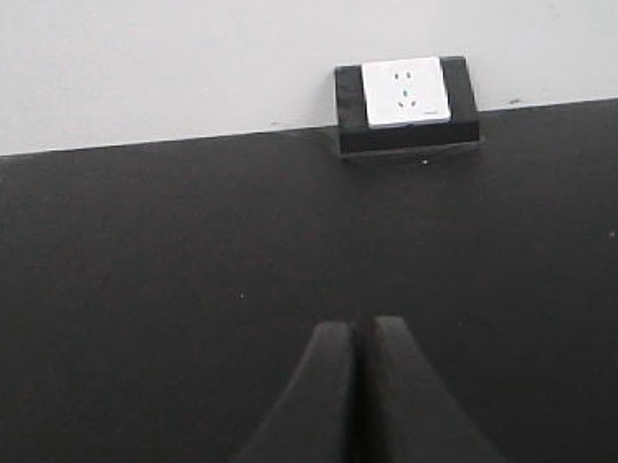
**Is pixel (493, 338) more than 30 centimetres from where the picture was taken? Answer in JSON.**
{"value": true}

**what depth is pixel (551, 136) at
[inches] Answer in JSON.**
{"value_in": 32.3}

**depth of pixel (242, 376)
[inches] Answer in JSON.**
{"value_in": 20.9}

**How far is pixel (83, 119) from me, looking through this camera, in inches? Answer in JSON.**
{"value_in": 36.3}

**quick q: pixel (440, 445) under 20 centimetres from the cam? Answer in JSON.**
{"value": true}

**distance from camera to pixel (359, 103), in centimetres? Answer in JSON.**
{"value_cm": 84.4}

